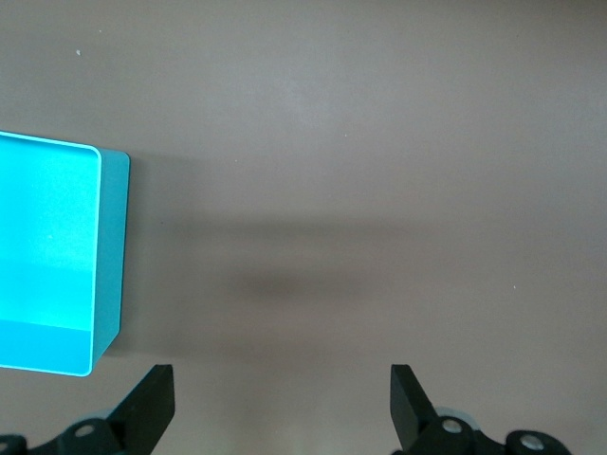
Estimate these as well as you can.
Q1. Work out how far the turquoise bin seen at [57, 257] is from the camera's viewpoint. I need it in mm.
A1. 578 millimeters

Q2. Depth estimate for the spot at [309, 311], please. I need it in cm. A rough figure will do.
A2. 61 centimeters

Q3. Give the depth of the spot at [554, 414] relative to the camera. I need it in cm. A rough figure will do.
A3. 66 centimeters

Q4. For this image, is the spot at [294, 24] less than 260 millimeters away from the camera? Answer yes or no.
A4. No

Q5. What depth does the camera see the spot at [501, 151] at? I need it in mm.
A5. 552 millimeters

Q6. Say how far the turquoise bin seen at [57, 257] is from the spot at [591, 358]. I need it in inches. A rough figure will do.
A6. 36 inches

